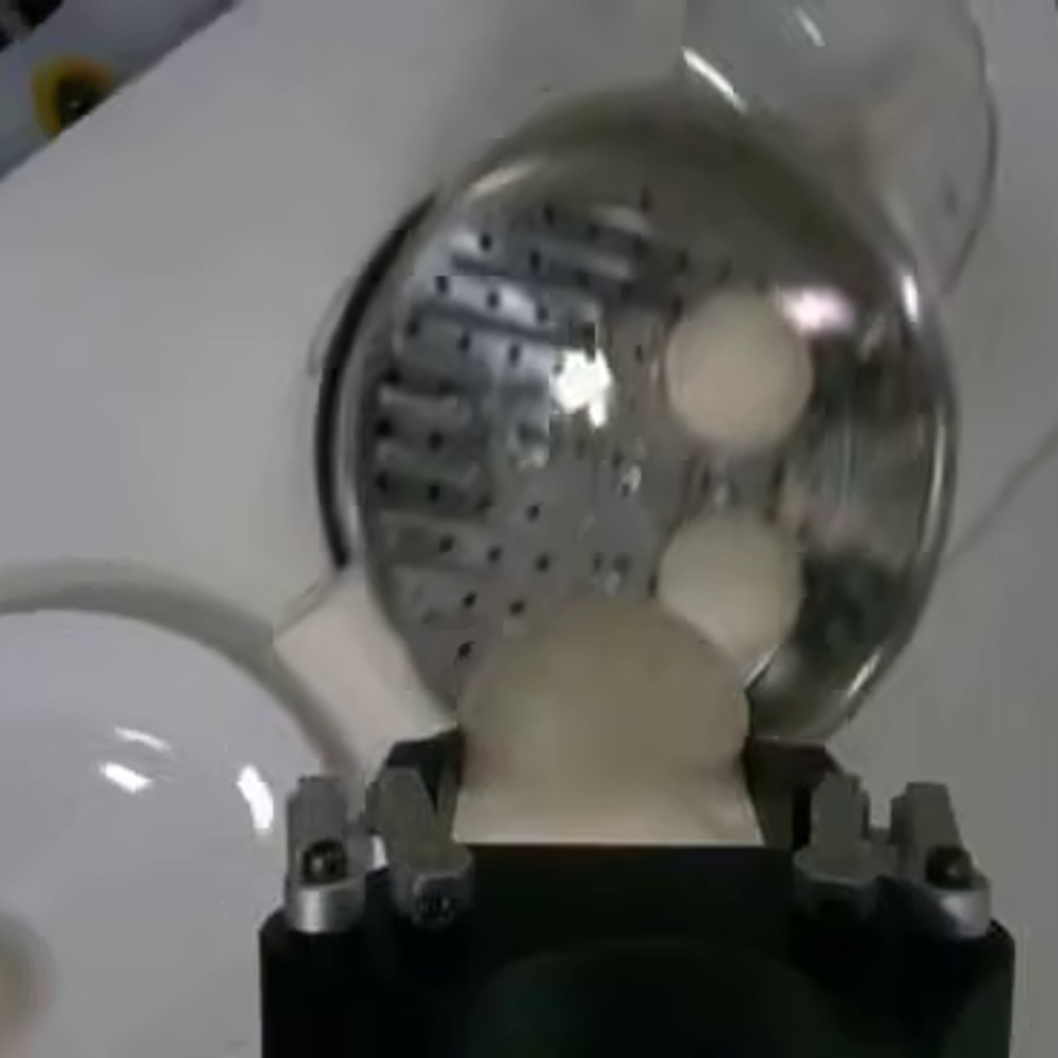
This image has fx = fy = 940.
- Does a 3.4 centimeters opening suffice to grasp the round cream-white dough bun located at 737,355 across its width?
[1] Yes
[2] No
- [2] No
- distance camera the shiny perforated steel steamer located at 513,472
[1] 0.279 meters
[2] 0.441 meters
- [2] 0.441 meters
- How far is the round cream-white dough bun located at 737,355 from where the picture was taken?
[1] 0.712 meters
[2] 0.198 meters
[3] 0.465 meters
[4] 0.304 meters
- [3] 0.465 meters
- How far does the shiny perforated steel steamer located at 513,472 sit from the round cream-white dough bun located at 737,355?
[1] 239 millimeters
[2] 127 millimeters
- [2] 127 millimeters
